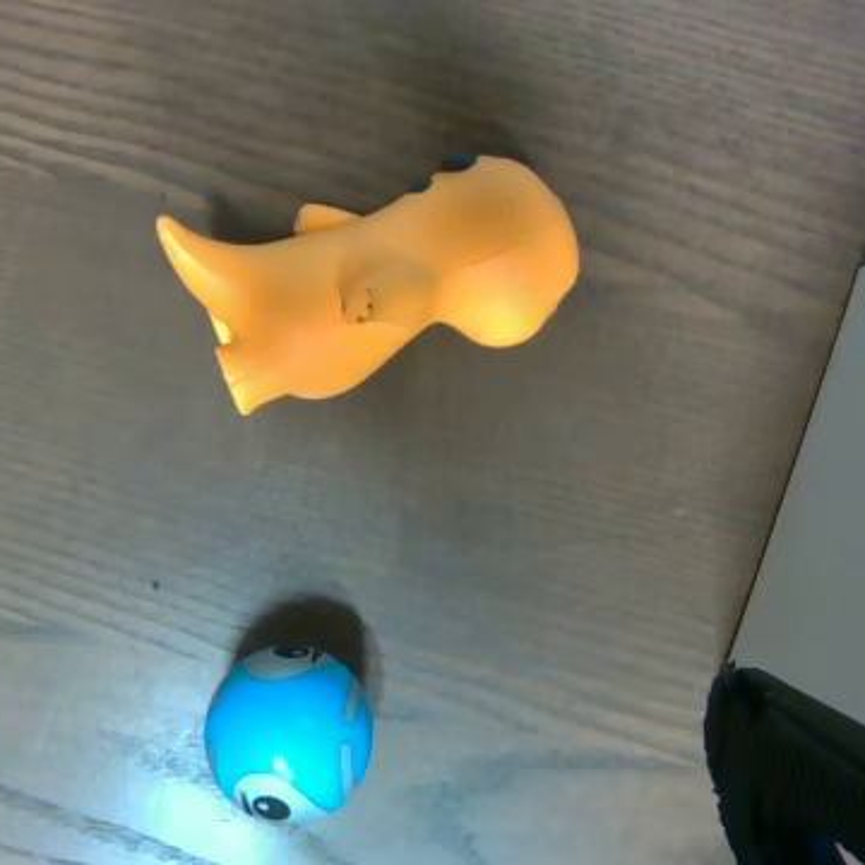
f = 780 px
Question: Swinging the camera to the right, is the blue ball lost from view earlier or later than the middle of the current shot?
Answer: Earlier.

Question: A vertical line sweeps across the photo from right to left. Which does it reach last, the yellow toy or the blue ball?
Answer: The blue ball.

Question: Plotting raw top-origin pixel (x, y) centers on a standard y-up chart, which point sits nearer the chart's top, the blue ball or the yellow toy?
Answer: The blue ball.

